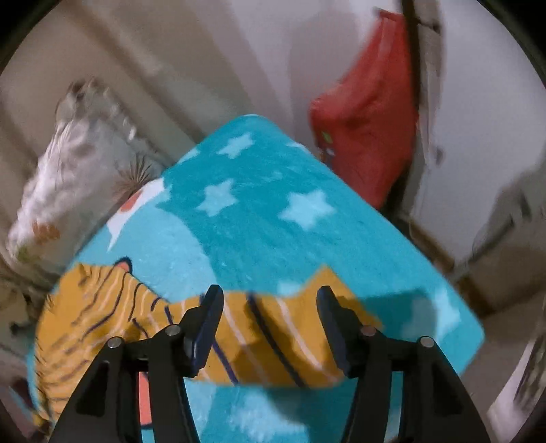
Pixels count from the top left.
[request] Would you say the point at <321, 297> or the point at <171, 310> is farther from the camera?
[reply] The point at <171, 310>
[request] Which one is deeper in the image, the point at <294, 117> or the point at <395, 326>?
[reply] The point at <294, 117>
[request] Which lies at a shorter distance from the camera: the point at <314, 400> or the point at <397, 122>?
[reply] The point at <314, 400>
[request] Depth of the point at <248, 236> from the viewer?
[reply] 23.1 cm
